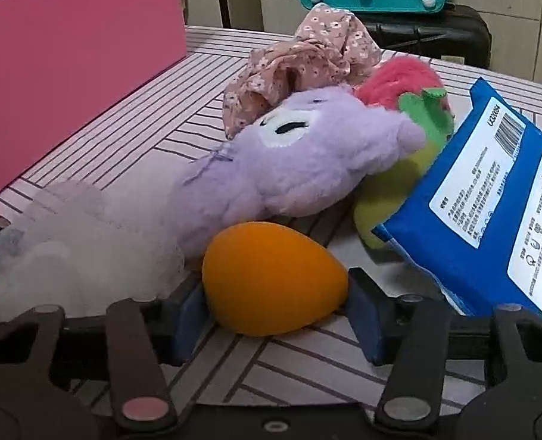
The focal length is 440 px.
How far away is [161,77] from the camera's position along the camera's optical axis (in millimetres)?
339

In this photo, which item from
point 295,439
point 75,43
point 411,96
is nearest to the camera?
point 295,439

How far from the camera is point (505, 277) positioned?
13.5 centimetres

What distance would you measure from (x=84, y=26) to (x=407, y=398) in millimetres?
291

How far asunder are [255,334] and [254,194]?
2.01 inches

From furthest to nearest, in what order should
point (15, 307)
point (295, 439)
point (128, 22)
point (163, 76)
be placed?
point (163, 76) > point (128, 22) > point (15, 307) > point (295, 439)

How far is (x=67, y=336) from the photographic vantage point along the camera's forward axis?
90 mm

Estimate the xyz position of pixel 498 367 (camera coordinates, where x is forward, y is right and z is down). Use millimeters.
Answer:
(74, 43, 29)

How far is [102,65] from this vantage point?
286 millimetres

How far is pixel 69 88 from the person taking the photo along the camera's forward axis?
10.53 inches

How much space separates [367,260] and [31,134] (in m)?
0.216

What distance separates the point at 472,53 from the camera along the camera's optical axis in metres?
0.729

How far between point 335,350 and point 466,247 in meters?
0.057

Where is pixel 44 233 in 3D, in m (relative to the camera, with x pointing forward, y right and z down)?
(0.138, -0.077, 0.006)

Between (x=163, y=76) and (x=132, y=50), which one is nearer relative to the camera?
(x=132, y=50)

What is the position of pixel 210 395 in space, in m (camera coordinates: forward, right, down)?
(0.142, -0.020, 0.060)

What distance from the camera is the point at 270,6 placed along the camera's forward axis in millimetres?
1039

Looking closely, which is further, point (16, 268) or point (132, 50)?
point (132, 50)

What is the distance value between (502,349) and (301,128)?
111mm

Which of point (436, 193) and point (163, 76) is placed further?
point (163, 76)

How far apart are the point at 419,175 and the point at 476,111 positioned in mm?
51

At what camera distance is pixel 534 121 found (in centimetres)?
24.8

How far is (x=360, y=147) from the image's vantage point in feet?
0.469
